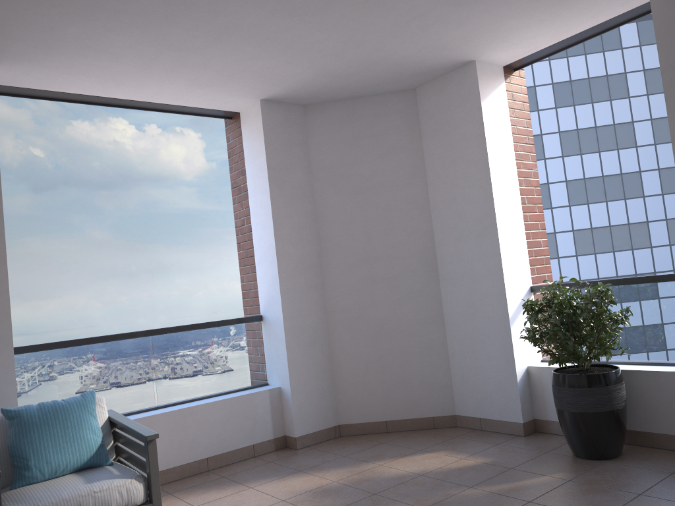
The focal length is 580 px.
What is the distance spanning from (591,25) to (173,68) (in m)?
2.96

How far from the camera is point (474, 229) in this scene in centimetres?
464

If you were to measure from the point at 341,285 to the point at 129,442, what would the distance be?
2.23 m

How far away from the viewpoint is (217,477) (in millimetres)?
4209

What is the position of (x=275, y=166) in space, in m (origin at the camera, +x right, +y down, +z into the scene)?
(-0.52, -0.73, 4.92)

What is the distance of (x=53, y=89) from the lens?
13.8ft

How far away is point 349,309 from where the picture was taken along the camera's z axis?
5.03 meters

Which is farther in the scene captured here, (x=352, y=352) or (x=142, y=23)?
(x=352, y=352)

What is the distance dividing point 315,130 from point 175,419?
8.69ft

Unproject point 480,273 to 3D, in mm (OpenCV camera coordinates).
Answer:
(1131, 164, 4611)

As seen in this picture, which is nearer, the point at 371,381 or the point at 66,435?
the point at 66,435

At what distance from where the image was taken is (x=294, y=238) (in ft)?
16.2

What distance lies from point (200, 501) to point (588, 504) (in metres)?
2.30

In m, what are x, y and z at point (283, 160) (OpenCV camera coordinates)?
(-0.46, -0.79, 4.97)

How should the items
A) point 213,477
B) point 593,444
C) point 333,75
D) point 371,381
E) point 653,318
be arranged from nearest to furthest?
point 593,444 < point 653,318 < point 213,477 < point 333,75 < point 371,381

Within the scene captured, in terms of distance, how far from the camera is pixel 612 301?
3705 millimetres

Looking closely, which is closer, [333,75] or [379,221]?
[333,75]

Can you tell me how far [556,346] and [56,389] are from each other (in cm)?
337

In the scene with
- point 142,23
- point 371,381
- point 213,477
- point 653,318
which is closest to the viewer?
point 142,23

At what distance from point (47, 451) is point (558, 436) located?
338 cm

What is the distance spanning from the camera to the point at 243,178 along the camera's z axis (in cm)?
518

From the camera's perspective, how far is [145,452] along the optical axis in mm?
3089

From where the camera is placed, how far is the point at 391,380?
195 inches
